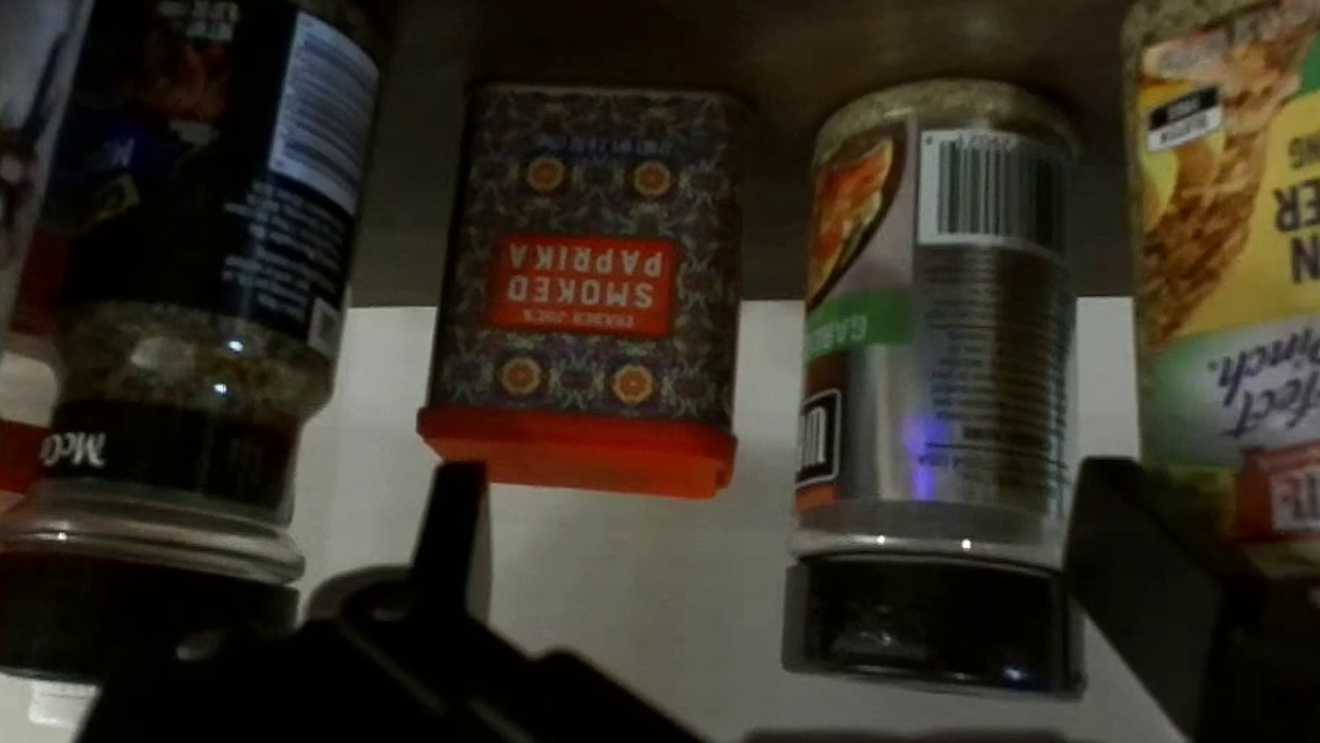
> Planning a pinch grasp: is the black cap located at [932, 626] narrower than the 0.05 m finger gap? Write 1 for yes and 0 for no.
1
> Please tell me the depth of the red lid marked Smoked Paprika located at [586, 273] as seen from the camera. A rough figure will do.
22 cm.
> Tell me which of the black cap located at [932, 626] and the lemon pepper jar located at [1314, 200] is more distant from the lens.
The black cap.
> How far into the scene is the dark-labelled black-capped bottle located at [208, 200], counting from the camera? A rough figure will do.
19 cm.
